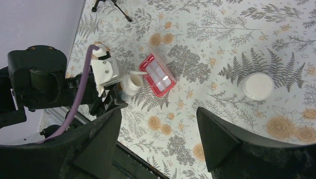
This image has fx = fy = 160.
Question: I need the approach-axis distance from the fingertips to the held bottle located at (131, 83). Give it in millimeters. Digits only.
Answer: 167

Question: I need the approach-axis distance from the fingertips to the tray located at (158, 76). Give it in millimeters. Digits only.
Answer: 240

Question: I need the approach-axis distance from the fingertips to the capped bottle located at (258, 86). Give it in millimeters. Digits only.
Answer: 93

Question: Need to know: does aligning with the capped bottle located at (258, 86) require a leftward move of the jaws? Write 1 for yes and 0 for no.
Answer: 0

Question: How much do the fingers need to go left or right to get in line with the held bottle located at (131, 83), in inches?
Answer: 2.5 left

